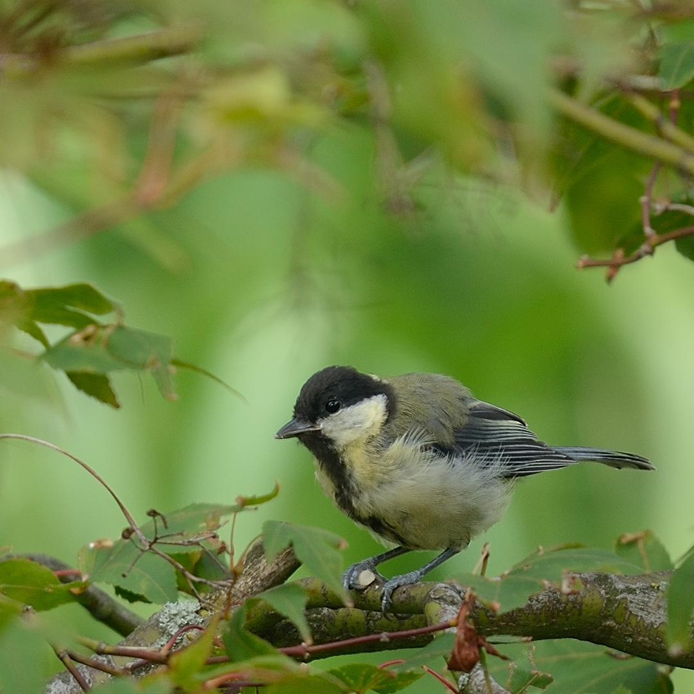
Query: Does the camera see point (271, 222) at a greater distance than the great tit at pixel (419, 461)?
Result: yes
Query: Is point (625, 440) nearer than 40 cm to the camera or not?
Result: no
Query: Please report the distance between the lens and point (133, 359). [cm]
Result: 36.1 cm
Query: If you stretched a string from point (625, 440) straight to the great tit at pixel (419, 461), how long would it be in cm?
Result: 15.8 cm
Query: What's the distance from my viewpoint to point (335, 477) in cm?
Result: 47.7 cm
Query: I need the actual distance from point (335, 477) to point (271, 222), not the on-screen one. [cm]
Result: 18.8 cm
